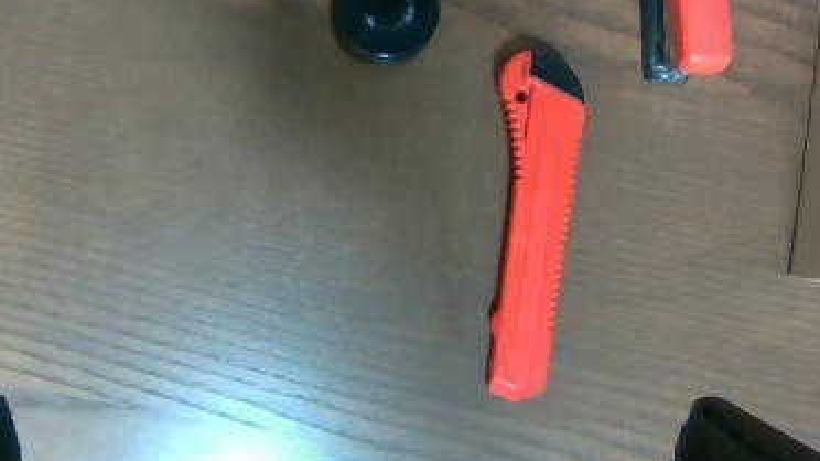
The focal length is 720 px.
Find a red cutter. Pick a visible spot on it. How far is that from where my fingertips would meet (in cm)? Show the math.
Where the fingertips would meet: pixel (333, 435), depth: about 9.5 cm
Red cutter: pixel (538, 84), depth: about 30.7 cm
Forward = object depth - fingertip depth = 30.7 - 9.5 = 21.2 cm
Right of the fingertips: about 8.6 cm
Down from the fingertips: about -7.5 cm
Total distance = sqrt(forward^2 + right^2 + down^2) = sqrt(21.2^2 + 8.6^2 + (-7.5)^2) = 24.1 cm
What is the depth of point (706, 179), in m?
0.322
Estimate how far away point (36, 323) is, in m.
0.307
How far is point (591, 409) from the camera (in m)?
0.312
